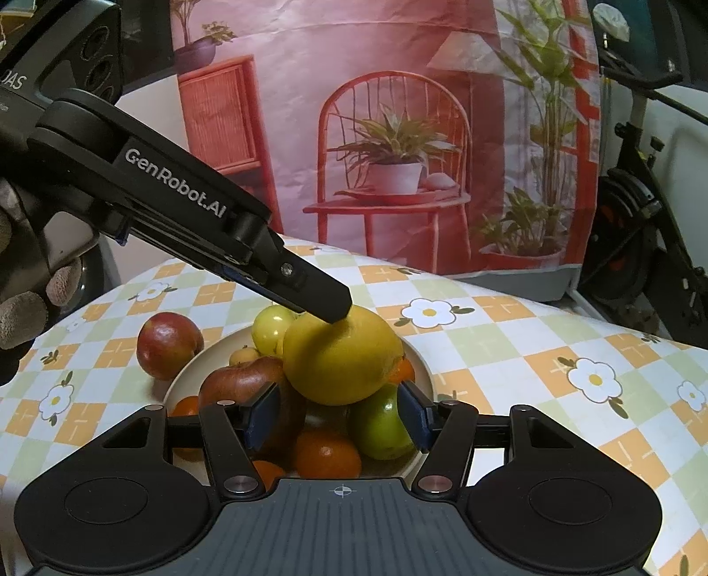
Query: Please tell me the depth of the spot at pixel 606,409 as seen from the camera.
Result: Approx. 18.9 cm.
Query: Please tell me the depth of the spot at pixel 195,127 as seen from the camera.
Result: Approx. 70.0 cm.
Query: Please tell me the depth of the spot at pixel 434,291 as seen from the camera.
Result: Approx. 37.0 cm.
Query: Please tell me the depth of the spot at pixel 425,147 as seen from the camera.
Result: Approx. 77.3 cm.
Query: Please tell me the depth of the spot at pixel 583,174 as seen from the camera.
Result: Approx. 78.6 cm.
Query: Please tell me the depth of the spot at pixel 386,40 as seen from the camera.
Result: Approx. 61.1 cm.
